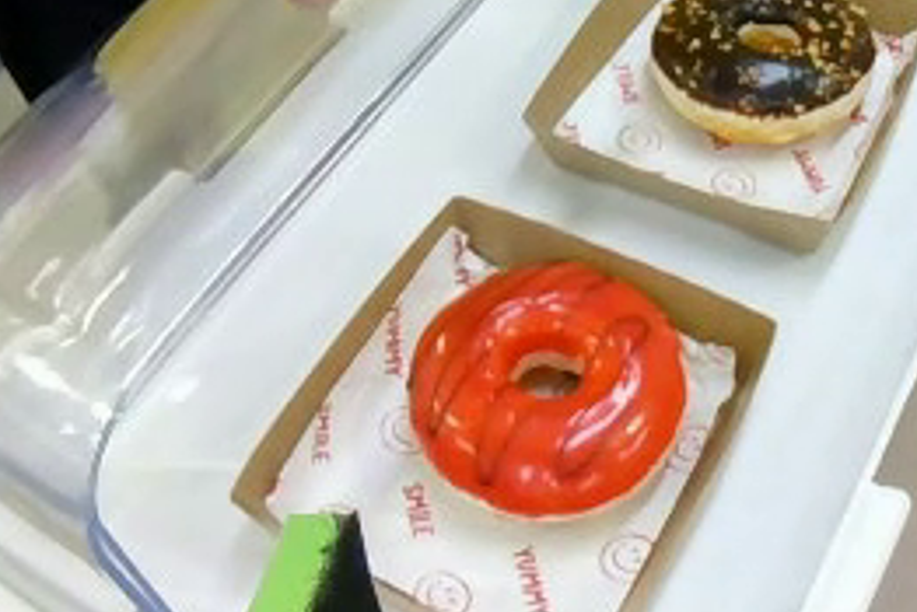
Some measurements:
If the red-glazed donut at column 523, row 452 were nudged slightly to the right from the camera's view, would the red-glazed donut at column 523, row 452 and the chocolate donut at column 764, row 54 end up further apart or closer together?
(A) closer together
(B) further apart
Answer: A
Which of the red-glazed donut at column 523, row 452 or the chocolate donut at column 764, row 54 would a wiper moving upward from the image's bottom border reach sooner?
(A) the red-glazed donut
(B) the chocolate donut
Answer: A
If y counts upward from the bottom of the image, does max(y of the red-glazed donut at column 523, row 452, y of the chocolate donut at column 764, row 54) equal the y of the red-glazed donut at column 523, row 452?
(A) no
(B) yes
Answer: A
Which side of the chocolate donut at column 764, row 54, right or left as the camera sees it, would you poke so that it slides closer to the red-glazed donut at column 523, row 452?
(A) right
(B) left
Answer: A
